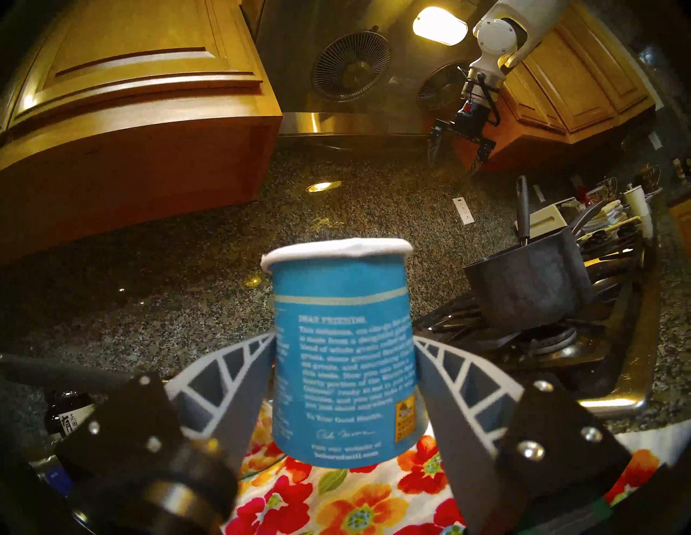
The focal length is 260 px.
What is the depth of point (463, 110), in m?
0.489
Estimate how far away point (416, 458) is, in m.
0.197
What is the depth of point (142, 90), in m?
0.300
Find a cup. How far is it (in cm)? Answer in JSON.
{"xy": [343, 354], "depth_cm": 8.7}
